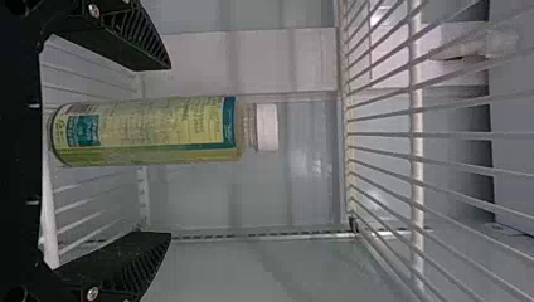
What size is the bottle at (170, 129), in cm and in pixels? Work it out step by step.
Actual span ≈ 17.6 cm
Opposite edges: (50, 134), (277, 126)
Span in the image = √((277 - 50)² + (134 - 126)²) = 227 px
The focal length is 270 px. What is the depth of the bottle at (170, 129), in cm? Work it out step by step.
Distance from the camera = focal length × actual span / span in the image = 270 × 17.6 / 227 = 20.9 cm
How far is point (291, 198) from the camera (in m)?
0.40
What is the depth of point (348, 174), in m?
0.36
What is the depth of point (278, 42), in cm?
36.8
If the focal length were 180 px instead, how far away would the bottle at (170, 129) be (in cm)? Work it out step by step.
Distance from the camera = focal length × actual span / span in the image = 180 × 17.6 / 227 = 14.0 cm
